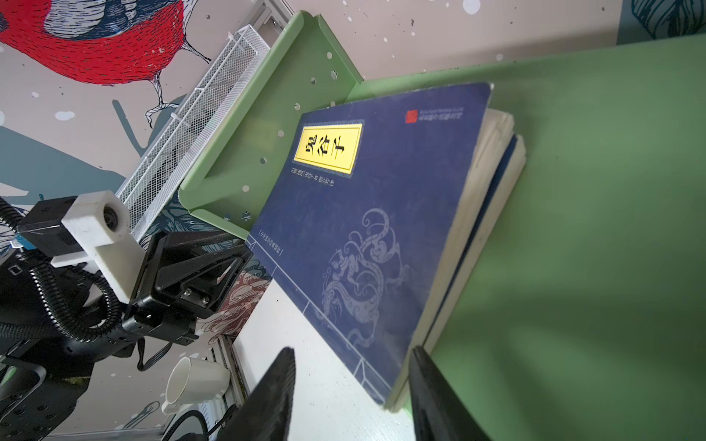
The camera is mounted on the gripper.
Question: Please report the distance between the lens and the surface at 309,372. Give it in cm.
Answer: approximately 48.4 centimeters

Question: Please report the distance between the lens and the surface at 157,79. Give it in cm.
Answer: approximately 48.5 centimeters

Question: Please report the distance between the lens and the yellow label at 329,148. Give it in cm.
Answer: approximately 18.2 centimeters

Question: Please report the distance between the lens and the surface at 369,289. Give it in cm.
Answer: approximately 12.1 centimeters

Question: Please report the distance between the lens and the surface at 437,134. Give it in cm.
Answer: approximately 11.3 centimeters

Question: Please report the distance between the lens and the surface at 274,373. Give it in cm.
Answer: approximately 7.8 centimeters

